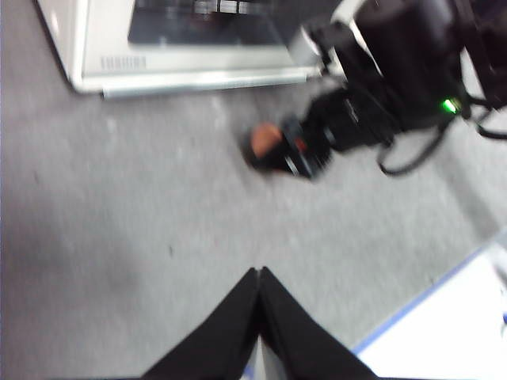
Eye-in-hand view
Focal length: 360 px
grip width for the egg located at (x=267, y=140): 39 mm
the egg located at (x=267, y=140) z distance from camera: 379 mm
